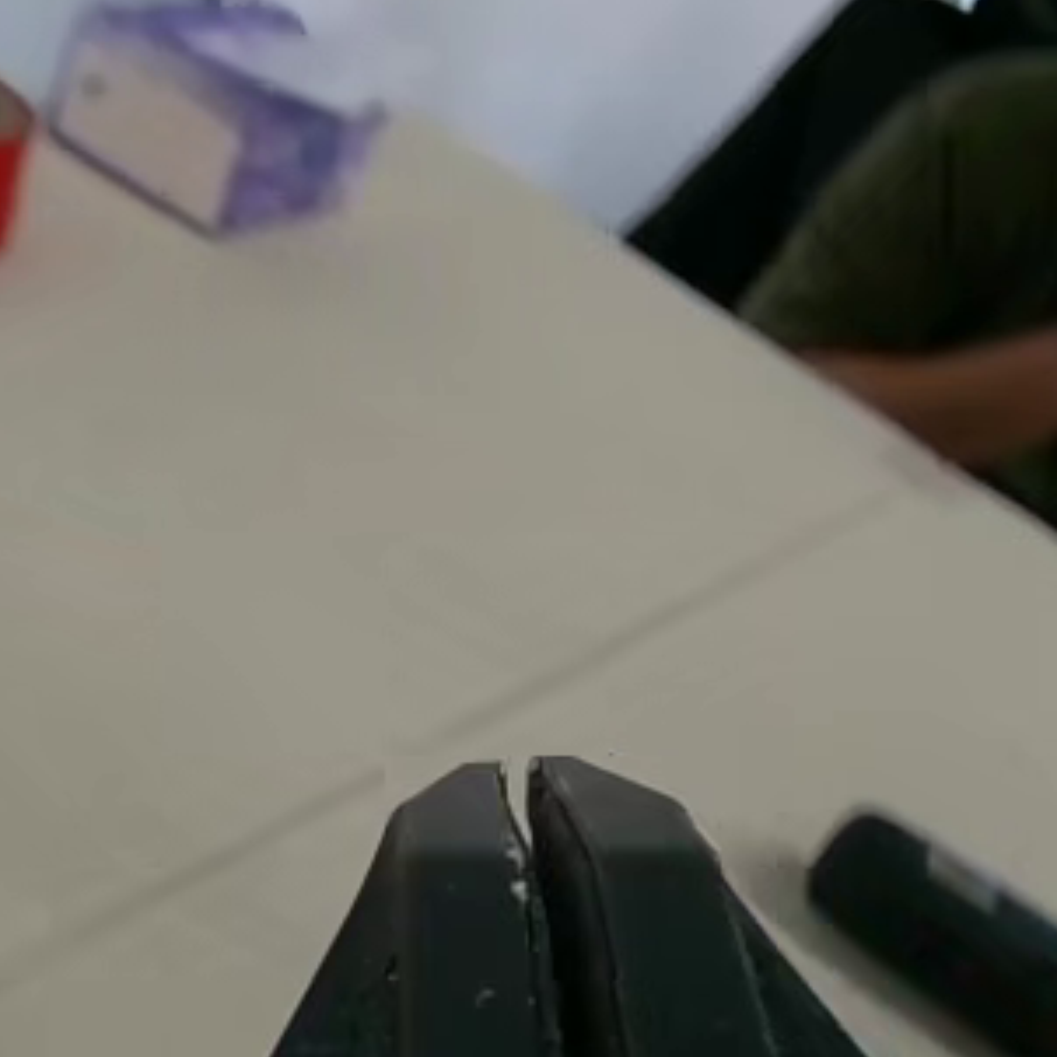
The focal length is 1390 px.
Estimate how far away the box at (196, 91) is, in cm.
57.4
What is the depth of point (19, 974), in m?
0.266
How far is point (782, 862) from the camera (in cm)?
38.3
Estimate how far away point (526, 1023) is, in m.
0.066
